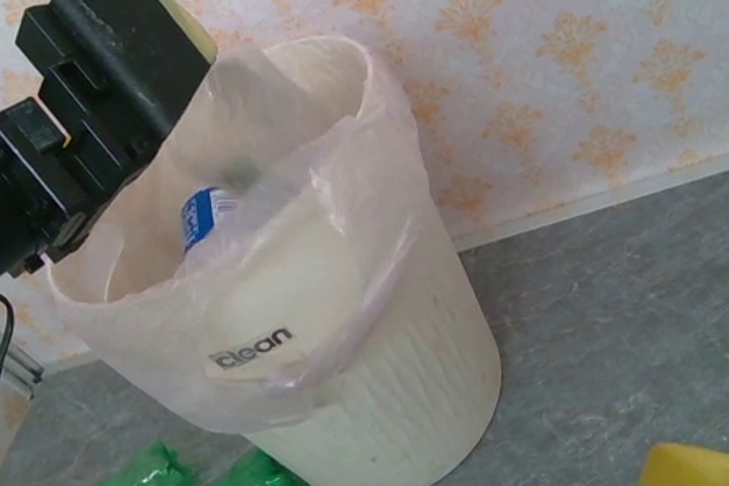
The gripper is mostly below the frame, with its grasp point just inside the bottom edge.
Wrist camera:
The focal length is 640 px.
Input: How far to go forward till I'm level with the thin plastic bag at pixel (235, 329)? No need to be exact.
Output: 22 cm.
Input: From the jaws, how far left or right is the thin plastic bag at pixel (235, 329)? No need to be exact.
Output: Left 4 cm.
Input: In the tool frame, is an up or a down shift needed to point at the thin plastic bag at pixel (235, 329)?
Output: Down.
